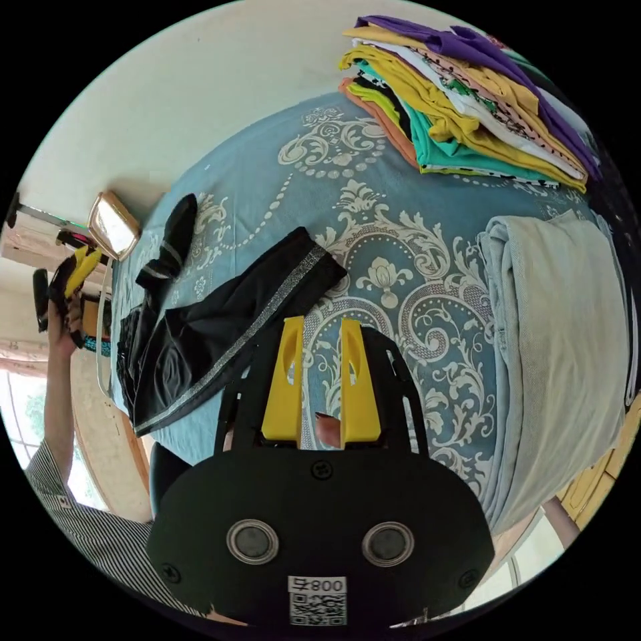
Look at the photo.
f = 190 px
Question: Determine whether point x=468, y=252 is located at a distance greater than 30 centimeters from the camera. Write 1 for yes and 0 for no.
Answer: 0

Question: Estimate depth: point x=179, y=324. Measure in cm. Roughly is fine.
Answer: 29

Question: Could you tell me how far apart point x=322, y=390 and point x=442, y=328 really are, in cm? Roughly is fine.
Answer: 14

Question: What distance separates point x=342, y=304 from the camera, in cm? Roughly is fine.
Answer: 20

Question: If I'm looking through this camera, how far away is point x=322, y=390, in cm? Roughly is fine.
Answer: 20

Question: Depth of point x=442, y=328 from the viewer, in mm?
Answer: 164

